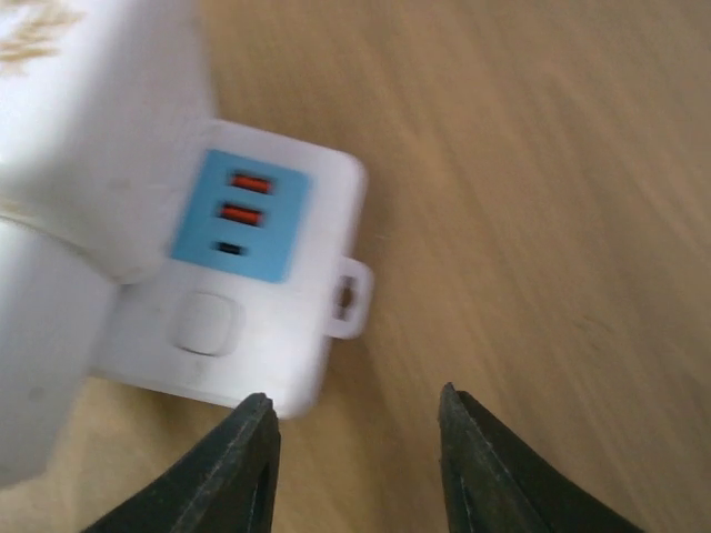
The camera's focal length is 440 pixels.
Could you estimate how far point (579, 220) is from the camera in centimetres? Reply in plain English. Point (579, 220) lies at roughly 17.2 centimetres from the camera.
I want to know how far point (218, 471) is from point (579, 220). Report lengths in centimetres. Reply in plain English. The actual distance between point (218, 471) and point (579, 220) is close to 16.2 centimetres.
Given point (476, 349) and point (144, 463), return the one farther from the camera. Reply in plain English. When point (476, 349) and point (144, 463) are compared by camera distance, the farther is point (476, 349).
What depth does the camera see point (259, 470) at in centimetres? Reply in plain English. Point (259, 470) is at a depth of 8.6 centimetres.
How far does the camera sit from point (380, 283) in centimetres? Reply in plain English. Point (380, 283) lies at roughly 15.2 centimetres from the camera.
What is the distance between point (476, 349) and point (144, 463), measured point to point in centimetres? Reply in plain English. Point (144, 463) lies at a distance from point (476, 349) of about 11.0 centimetres.
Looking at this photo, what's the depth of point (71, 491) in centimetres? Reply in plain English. Point (71, 491) has a depth from the camera of 12.1 centimetres.
